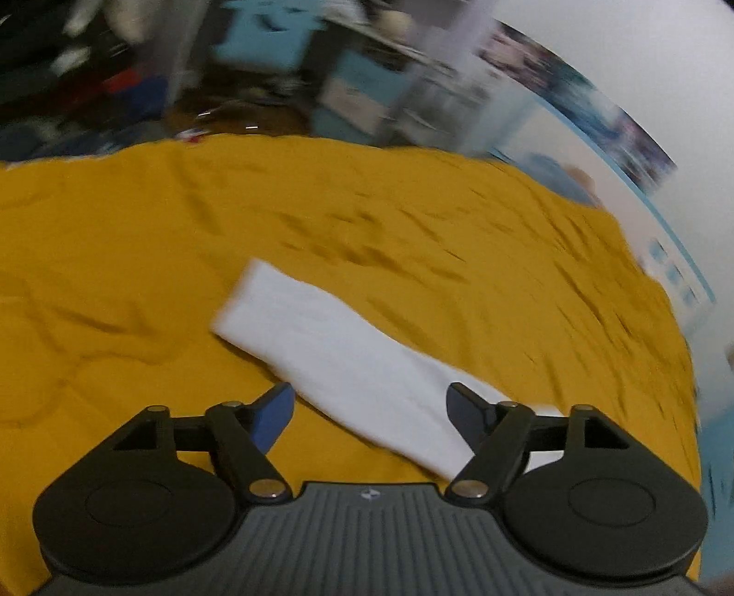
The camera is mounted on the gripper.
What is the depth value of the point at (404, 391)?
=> 302 mm
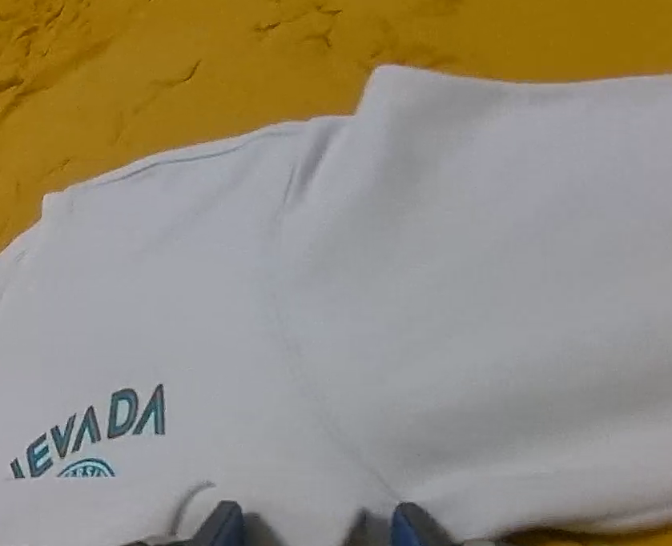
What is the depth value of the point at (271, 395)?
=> 186 mm
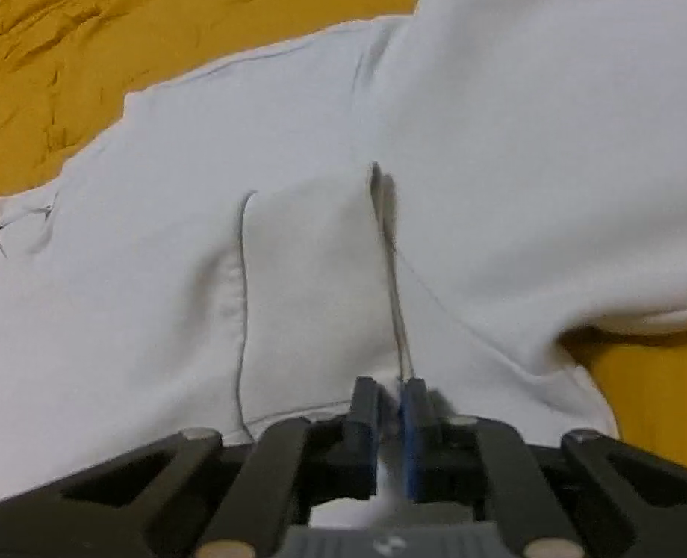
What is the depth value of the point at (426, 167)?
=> 188 mm
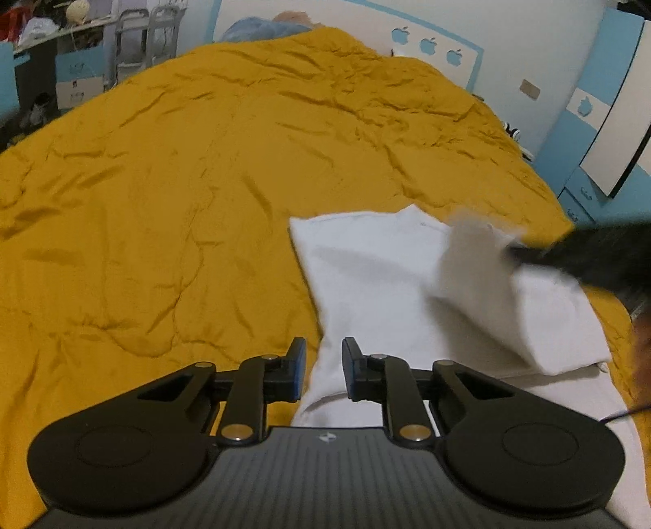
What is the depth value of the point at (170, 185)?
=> 359 mm
